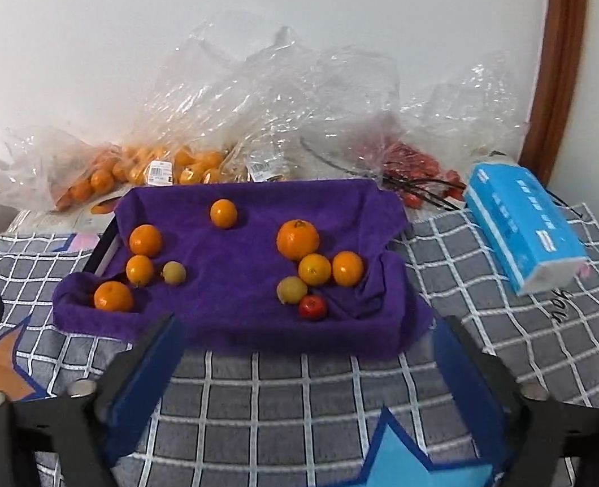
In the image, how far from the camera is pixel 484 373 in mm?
76

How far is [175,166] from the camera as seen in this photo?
1.531 ft

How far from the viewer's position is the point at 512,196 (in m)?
0.323

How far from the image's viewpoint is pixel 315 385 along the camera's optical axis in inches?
10.57

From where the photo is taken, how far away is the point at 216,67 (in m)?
0.407

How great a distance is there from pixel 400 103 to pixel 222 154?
280 millimetres

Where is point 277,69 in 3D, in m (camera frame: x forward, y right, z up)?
(0.429, -0.031, 0.234)

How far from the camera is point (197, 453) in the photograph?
22.8cm

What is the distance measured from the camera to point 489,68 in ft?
1.281

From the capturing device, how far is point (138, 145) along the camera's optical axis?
48.1 centimetres

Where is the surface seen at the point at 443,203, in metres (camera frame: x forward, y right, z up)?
(0.419, 0.185, 0.050)

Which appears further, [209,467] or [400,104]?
[400,104]

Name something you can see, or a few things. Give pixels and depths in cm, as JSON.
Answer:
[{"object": "small red tomato", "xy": [312, 306], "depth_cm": 30.6}, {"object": "purple towel", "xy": [234, 308], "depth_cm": 32.8}, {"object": "blue tissue pack", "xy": [525, 228], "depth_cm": 29.3}]

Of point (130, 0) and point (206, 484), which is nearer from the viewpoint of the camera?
point (206, 484)

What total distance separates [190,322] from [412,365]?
0.623 feet

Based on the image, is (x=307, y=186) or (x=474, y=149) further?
(x=474, y=149)

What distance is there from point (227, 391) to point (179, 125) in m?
0.367

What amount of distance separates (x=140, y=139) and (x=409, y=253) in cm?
41.4
